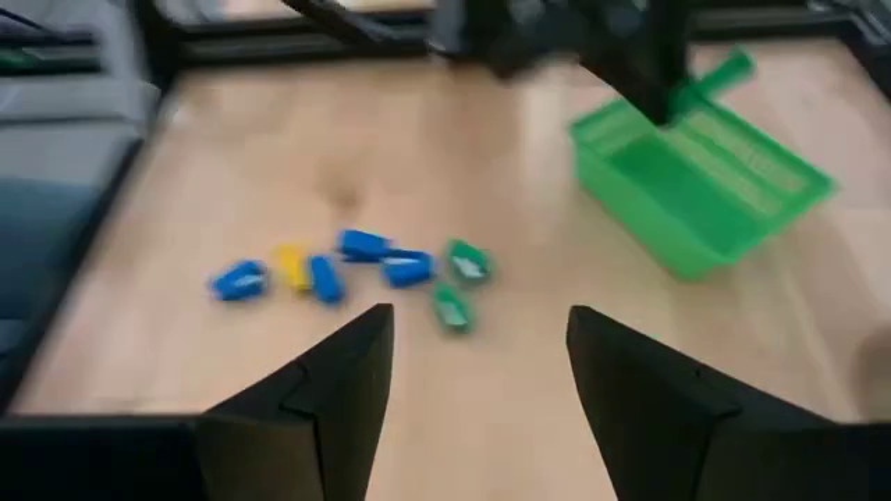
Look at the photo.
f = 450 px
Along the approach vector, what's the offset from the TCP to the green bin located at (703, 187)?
27.3 centimetres
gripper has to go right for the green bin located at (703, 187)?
Yes
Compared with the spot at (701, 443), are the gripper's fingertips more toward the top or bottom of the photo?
Top
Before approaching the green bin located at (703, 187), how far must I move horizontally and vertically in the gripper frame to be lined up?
Right 20.4 centimetres, then down 2.5 centimetres
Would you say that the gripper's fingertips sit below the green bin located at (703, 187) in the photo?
Yes
